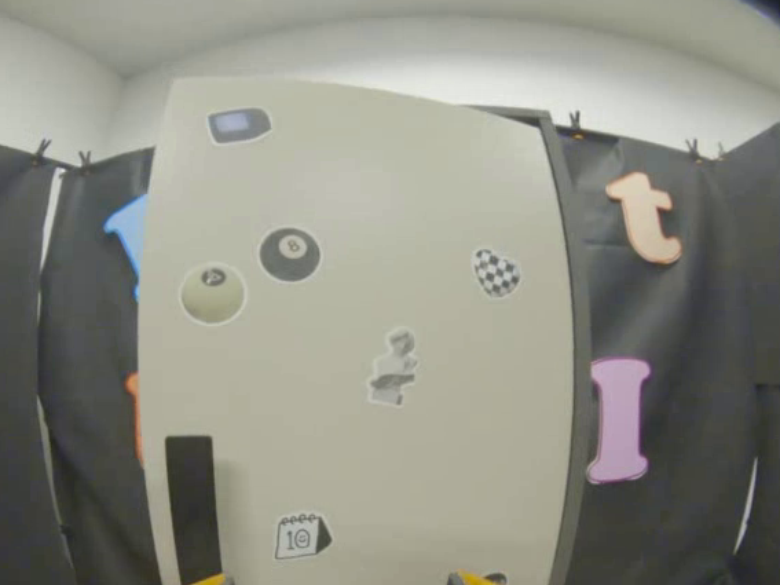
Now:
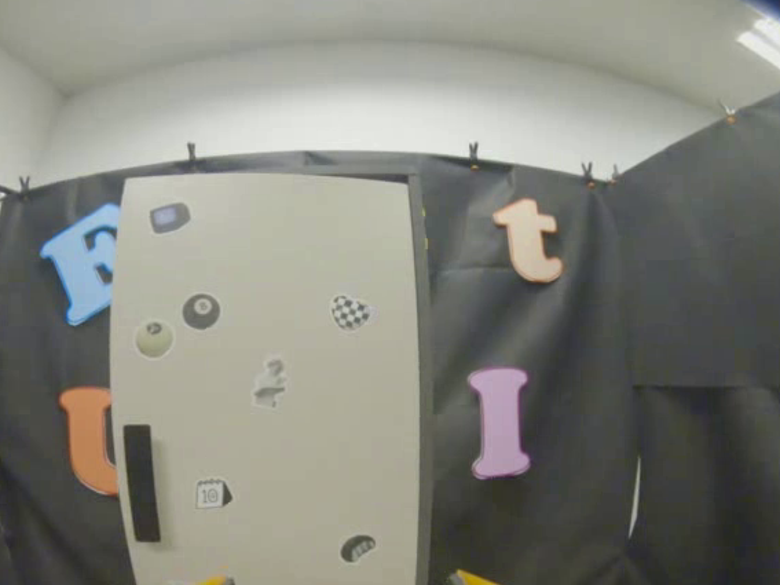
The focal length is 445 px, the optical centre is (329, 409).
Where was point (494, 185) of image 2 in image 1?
[602, 157]
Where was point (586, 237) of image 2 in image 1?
[702, 217]
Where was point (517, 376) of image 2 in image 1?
[640, 368]
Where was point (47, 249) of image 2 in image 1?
[112, 223]
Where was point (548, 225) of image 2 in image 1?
[663, 201]
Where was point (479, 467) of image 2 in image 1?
[594, 470]
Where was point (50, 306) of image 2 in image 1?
[116, 282]
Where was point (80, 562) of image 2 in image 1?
[141, 559]
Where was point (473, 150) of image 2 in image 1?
[575, 119]
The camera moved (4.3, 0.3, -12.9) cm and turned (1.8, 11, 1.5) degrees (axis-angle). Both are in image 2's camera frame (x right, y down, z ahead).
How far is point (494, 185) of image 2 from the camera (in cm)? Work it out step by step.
Same point in image 1: (602, 157)
Lens distortion: too large to triangulate
Depth by eye ≈ 100.2 cm
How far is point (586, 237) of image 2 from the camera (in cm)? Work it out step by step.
Same point in image 1: (702, 217)
Lens distortion: too large to triangulate
Depth by eye ≈ 98.4 cm
